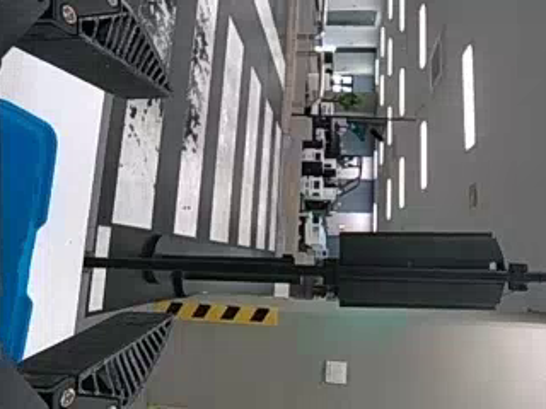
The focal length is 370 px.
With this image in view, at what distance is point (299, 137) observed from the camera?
22.996ft

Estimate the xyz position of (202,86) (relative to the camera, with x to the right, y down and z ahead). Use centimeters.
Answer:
(-57.4, -97.6, 310.2)

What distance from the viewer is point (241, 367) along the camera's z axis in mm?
2282

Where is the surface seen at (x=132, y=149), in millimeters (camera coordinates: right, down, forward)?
(-775, -309, 2136)

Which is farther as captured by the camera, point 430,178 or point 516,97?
point 430,178

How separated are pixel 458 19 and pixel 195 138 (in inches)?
155.67

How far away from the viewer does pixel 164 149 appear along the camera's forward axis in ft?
8.243

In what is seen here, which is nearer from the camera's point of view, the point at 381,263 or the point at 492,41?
the point at 381,263

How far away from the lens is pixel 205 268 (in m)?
1.711

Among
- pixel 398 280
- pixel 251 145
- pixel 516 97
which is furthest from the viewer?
pixel 251 145

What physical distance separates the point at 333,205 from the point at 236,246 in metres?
4.666

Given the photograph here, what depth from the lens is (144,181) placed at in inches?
89.26

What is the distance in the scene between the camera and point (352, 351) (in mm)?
2197

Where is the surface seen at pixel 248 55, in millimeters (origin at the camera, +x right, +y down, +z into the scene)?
(-287, -1789, 4463)

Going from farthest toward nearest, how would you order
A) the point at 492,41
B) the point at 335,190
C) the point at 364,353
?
the point at 335,190, the point at 492,41, the point at 364,353

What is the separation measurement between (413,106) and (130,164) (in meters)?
6.124

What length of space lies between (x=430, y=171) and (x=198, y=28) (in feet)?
13.030

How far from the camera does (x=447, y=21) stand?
5.027 m

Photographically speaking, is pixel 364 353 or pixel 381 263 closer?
pixel 381 263

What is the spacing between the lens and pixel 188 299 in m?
2.584

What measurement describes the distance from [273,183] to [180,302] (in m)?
4.103

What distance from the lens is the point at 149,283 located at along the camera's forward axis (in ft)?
7.646

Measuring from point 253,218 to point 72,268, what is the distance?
436.1cm
